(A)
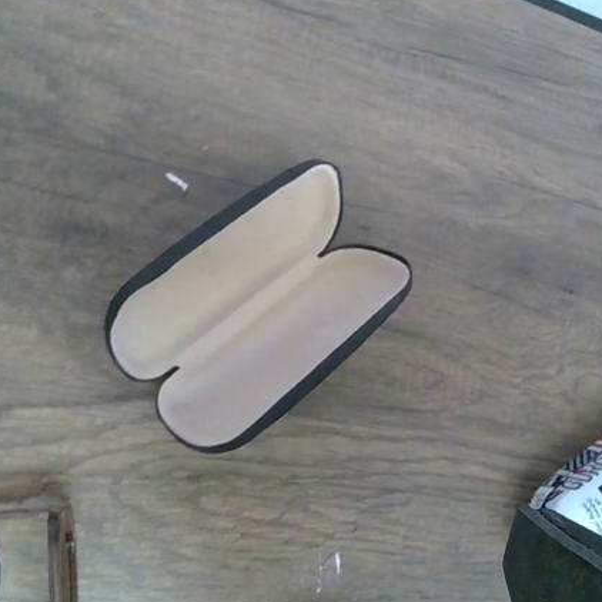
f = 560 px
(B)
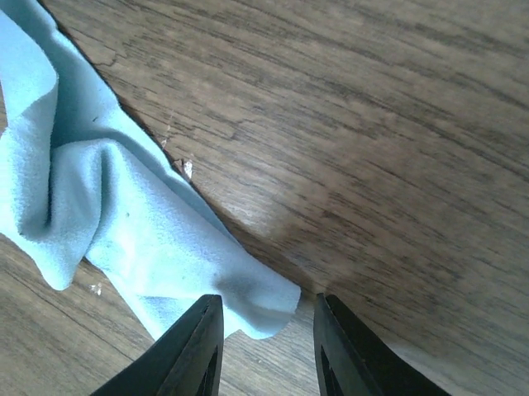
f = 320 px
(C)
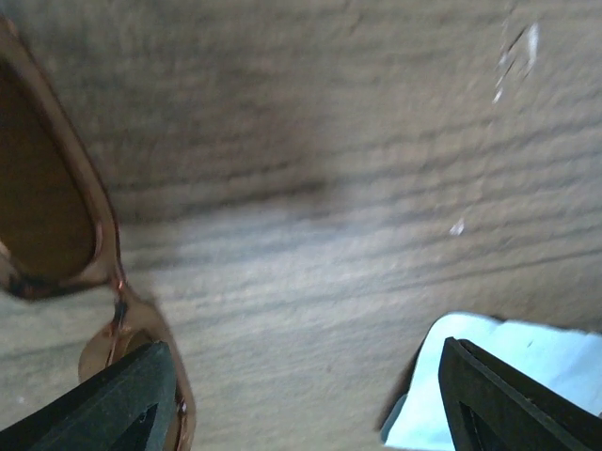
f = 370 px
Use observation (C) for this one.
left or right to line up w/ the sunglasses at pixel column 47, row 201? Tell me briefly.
Hmm, left.
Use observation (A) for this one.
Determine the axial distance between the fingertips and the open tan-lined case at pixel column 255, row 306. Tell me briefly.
22.5 cm or so.
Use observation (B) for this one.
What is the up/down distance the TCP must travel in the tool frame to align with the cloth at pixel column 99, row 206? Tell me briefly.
2.6 cm up in the wrist view.
